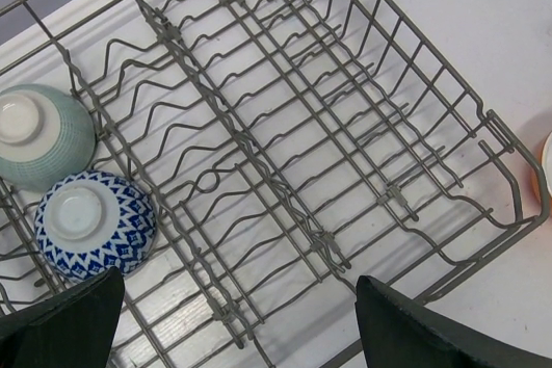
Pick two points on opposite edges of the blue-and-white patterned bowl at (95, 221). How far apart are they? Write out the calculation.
True span ≈ 10.7 cm
Edges: (35, 232), (154, 217)
Span in pixels = √((154 − 35)² + (232 − 217)²) = 120 px
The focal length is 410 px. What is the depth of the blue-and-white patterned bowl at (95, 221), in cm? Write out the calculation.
Depth = focal length × true span ÷ span in pixels = 410 × 10.7 ÷ 120 = 36.6 cm
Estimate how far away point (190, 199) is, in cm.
42.7
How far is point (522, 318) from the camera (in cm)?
39.8
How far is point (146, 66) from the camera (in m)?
0.451
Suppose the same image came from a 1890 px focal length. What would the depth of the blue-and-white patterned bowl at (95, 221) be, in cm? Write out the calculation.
Depth = focal length × true span ÷ span in pixels = 1890 × 10.7 ÷ 120 = 168.5 cm
